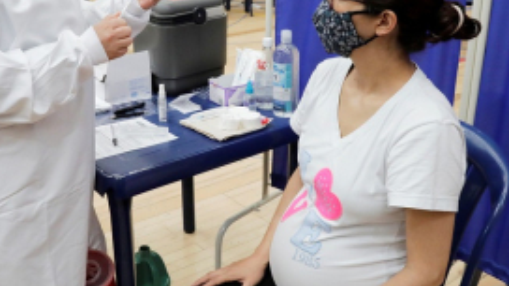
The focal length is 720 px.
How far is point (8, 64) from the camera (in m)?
1.253
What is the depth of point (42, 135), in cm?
137.2
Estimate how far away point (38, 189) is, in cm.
138.9
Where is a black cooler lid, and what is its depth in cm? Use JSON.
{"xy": [186, 2], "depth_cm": 188.3}
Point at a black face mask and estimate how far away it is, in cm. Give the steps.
Pixel: (337, 30)
Edge pixels: (317, 10), (358, 47)
Span in pixels = sqrt((358 - 317)^2 + (47 - 10)^2) = 55 px
True span: about 10.1 cm
Depth = focal length * true span / span in pixels = 720 * 10.1 / 55 = 132.2 cm
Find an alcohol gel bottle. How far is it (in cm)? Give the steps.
Pixel: (285, 77)
Edge pixels: (285, 116), (287, 30)
Span in pixels = sqrt((287 - 285)^2 + (116 - 30)^2) = 86 px
True span: about 21.2 cm
Depth = focal length * true span / span in pixels = 720 * 21.2 / 86 = 177.5 cm
